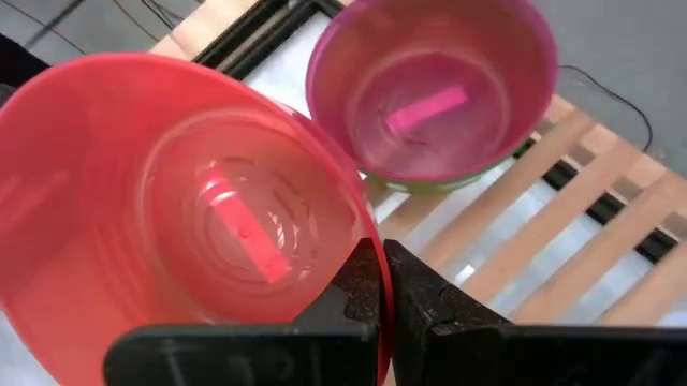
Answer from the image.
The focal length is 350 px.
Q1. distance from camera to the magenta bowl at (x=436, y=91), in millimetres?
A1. It's 211 millimetres away.

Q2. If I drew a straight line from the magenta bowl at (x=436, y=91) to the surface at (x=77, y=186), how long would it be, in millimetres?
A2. I get 186 millimetres.

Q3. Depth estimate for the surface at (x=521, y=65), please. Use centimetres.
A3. It's 18.0 centimetres away.

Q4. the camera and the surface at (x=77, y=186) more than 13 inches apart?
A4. no

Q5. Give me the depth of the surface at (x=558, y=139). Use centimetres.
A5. Maybe 20.2 centimetres.

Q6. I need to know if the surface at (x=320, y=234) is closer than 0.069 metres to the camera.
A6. no

